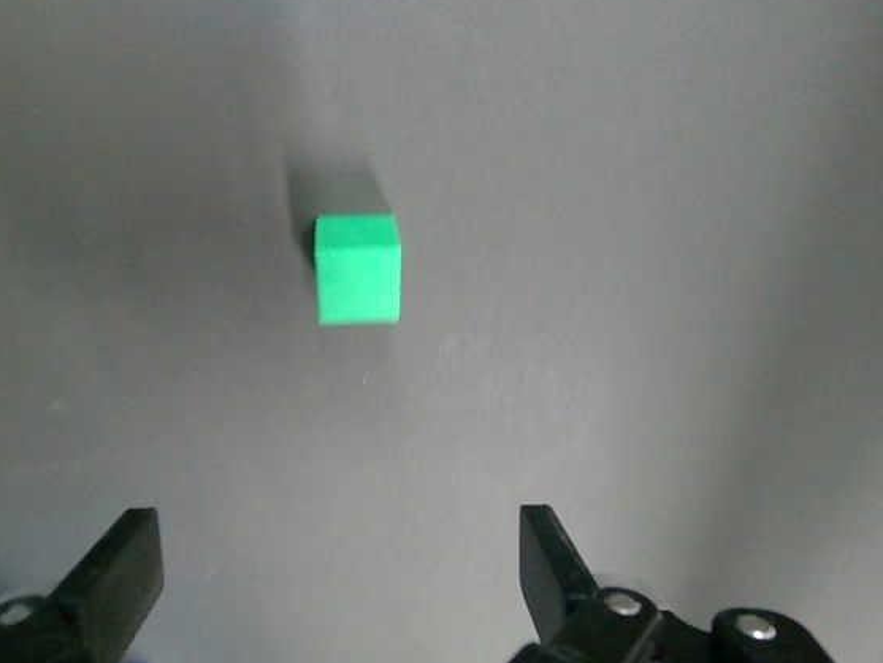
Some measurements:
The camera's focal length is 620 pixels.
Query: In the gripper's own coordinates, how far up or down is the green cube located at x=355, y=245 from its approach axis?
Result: Go 8.3 centimetres up.
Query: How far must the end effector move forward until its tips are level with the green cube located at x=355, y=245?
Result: About 10.3 centimetres, forward only.
